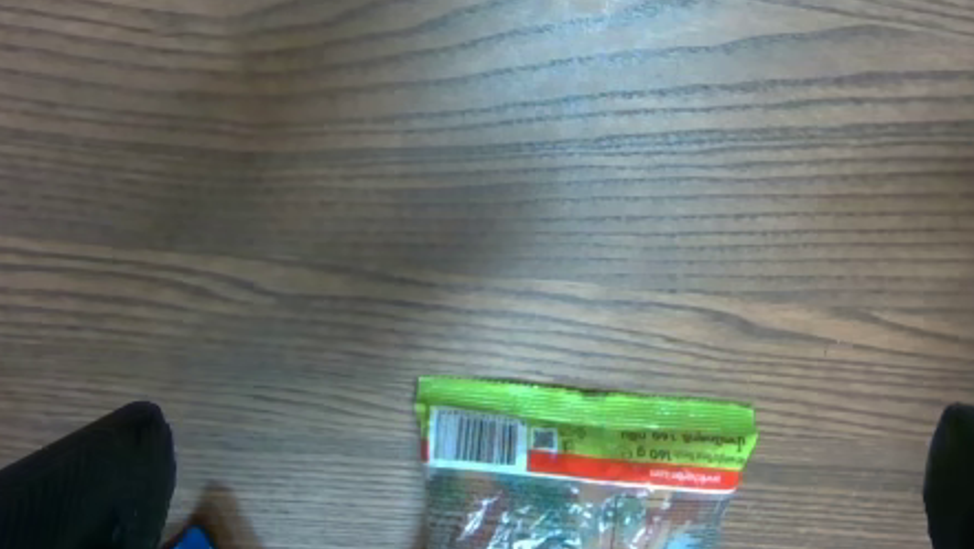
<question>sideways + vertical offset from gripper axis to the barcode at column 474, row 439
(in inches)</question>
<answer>Left by 1.0 in and down by 5.9 in</answer>
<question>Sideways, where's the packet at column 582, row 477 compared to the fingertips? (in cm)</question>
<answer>Right by 1.9 cm</answer>
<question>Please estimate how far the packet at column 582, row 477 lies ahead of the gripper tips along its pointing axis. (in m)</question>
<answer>About 0.149 m</answer>
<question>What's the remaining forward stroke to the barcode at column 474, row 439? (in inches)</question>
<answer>About 5.9 in</answer>
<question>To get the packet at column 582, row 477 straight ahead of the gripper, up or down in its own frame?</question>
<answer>Down</answer>
